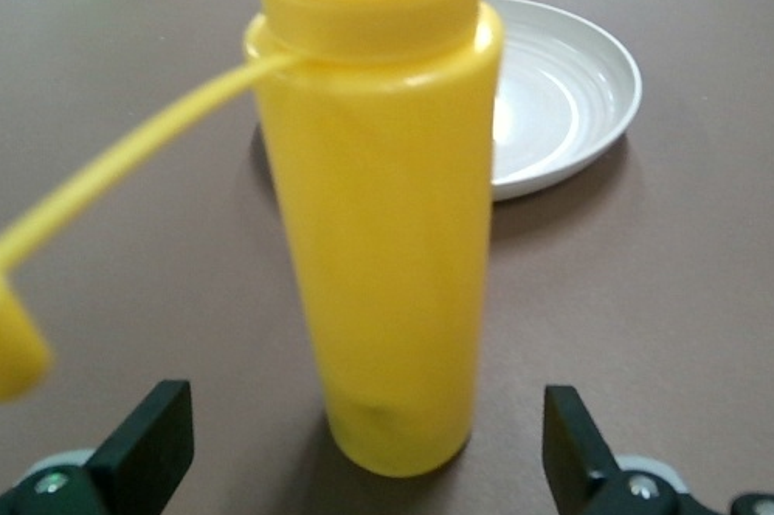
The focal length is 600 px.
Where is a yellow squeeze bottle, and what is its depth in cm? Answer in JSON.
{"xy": [376, 126], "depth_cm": 9.7}
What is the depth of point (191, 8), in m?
0.461
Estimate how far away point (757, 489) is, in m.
0.173
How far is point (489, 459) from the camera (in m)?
0.183
